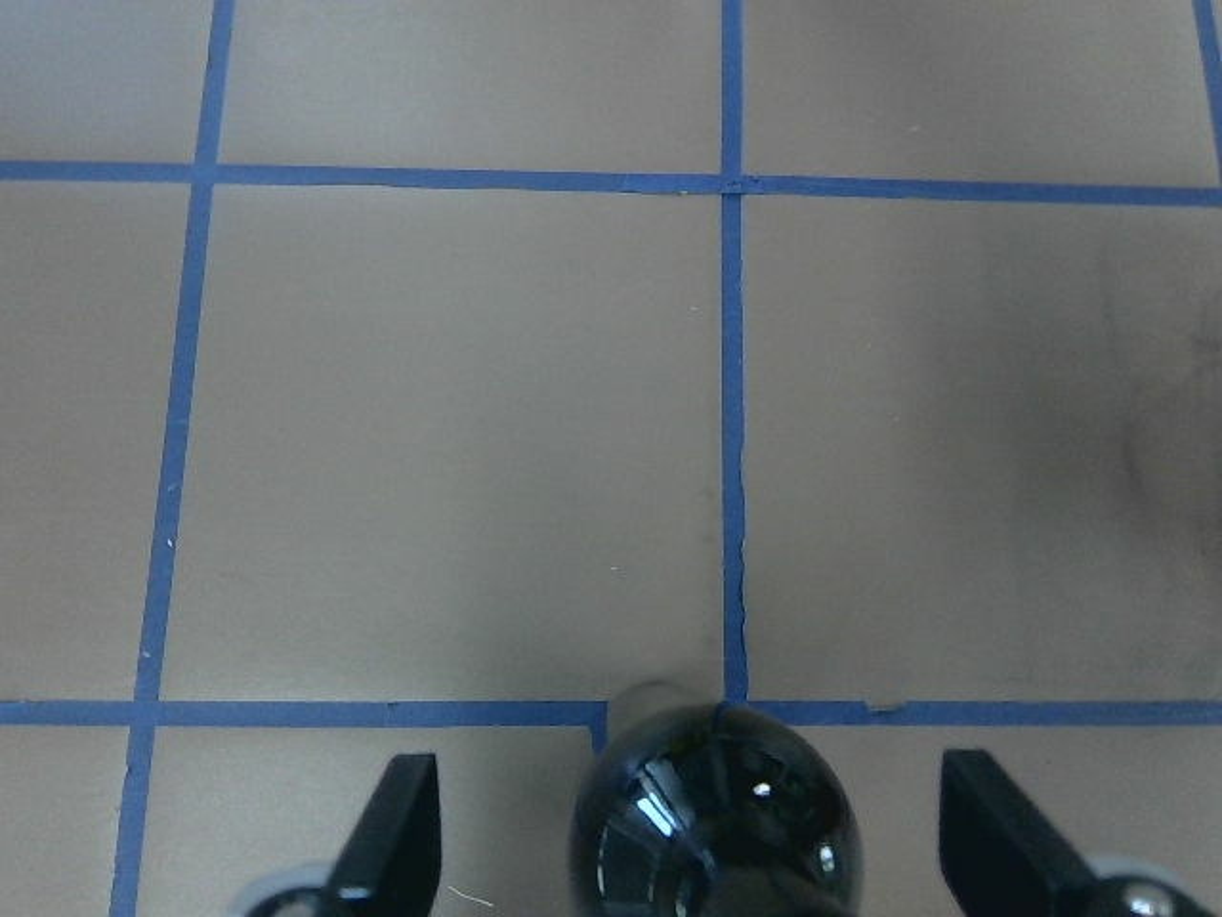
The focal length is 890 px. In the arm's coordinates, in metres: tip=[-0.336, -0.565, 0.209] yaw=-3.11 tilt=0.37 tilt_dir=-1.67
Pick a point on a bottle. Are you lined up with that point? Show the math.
Bottle: at (711, 812)
Where the gripper would land: (660, 759)
Offset right in the image ≈ 0.010 m
Offset up in the image ≈ -0.011 m
Image right, in the arm's axes = (cos(yaw), sin(yaw)) = (cos(-3.11), sin(-3.11)) = (-1.000, -0.032)
Image up, in the arm's axes = (-sin(yaw), cos(yaw)) = (0.032, -1.000)
Move = offset right × image right + offset up × image up = 0.010 × (-1.000, -0.032) + (-0.011) × (0.032, -1.000) = (-0.010, 0.011) m
Target = tip + move = (-0.336, -0.565) + (-0.010, 0.011) = (-0.346, -0.554) m
Distance to move = √((-0.010)² + 0.011²) = 0.015 m
Lined up (within 0.02 m)? 0.015 < 0.02, so yes
